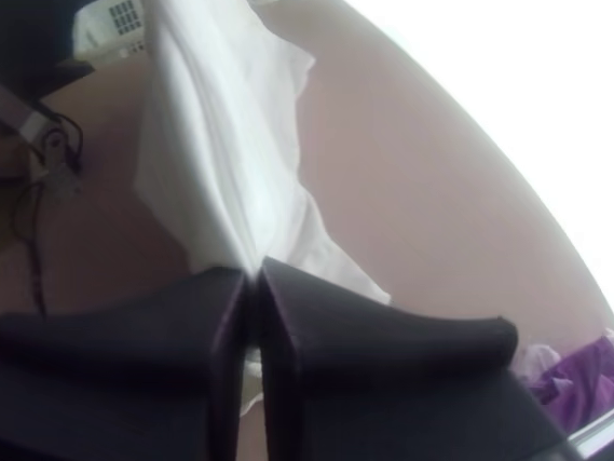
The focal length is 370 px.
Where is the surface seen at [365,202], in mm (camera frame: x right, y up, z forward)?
(82, 38, 517)

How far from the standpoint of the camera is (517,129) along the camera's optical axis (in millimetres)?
653

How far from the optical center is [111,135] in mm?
572

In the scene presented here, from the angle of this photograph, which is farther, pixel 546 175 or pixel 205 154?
pixel 546 175

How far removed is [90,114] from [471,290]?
2.331ft

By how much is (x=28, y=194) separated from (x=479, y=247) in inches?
28.97

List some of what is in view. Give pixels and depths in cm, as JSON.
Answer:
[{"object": "white cloth", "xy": [223, 126], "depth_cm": 10.2}]

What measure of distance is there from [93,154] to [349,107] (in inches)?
17.69

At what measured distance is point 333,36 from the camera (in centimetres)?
67.3

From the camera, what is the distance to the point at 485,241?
1.602ft

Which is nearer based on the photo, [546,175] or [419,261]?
[419,261]

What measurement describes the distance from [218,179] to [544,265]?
0.53 meters

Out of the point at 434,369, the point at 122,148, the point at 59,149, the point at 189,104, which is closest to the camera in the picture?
the point at 434,369

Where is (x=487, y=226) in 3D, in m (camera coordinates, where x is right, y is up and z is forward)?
(0.263, -0.003, 0.497)

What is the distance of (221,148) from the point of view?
102 mm

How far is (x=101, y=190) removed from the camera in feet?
1.73

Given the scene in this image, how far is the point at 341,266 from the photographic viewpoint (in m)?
0.45

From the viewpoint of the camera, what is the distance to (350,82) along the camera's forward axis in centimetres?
61.4
